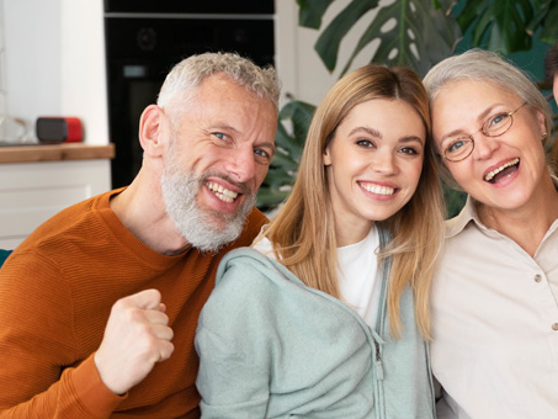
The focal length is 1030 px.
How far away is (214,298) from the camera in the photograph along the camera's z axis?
173cm

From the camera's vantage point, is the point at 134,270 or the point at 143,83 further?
the point at 143,83

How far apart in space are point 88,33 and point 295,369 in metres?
2.67

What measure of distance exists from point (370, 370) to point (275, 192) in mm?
1246

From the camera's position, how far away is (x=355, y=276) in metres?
1.84

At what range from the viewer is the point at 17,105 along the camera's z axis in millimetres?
4484

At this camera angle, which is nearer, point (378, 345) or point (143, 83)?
point (378, 345)

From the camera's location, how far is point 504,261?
1.82m

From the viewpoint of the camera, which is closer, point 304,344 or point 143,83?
point 304,344

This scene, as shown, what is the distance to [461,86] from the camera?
186 centimetres

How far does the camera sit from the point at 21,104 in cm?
446

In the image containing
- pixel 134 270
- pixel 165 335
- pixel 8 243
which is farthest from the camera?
pixel 8 243

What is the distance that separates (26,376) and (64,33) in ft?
9.33

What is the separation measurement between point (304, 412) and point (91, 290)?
0.40 meters

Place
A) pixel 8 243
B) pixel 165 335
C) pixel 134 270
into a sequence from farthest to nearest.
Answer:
pixel 8 243 > pixel 134 270 > pixel 165 335

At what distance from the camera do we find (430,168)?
190 cm

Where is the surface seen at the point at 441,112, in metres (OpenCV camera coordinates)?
(0.29, -0.18, 1.86)

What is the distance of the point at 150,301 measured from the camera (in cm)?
151

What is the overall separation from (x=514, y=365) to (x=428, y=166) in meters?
0.40

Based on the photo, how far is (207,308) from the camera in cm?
173

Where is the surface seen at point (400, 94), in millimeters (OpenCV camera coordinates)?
(214, -203, 1817)

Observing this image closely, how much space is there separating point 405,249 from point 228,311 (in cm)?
35

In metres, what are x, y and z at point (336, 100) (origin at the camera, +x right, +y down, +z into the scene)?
(0.10, -0.19, 1.83)
